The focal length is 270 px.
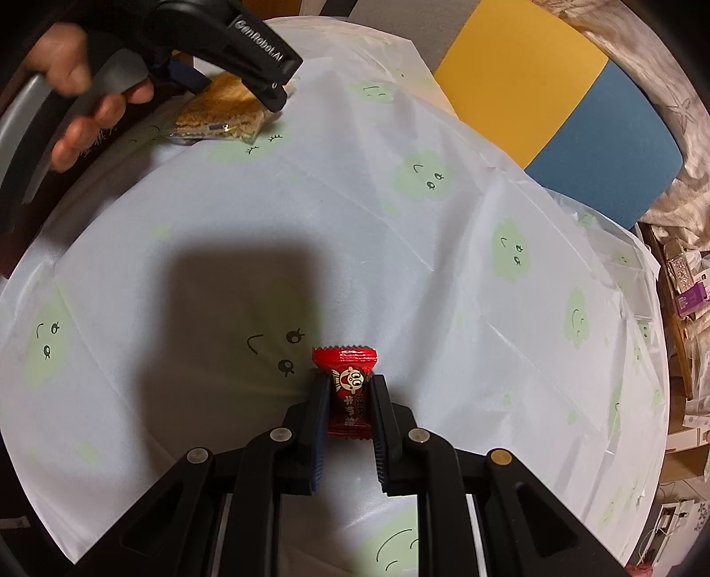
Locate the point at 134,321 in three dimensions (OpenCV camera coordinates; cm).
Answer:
(-10.7, 0.6, 10.5)

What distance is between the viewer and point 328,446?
111 millimetres

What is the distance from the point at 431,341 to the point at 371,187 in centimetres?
10.6

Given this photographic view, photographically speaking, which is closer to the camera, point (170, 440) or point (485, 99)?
point (170, 440)

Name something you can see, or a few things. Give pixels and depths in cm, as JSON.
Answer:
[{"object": "pale blue cloth", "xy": [399, 249], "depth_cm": 15.5}, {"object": "red candy", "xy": [349, 385], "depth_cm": 11.4}]

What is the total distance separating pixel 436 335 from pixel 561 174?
78.4cm

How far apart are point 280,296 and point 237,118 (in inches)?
5.36

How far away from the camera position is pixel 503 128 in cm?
55.2

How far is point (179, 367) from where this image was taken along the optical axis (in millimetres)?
105

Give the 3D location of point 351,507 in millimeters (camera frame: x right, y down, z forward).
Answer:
(1, 92, 102)

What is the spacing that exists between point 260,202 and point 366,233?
65mm

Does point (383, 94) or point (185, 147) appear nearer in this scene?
point (185, 147)

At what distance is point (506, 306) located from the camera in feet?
0.540

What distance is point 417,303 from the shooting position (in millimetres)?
147

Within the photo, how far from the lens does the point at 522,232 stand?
0.198 meters

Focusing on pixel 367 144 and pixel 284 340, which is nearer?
pixel 284 340

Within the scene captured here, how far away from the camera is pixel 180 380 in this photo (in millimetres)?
104

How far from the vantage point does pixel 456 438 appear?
4.97 inches
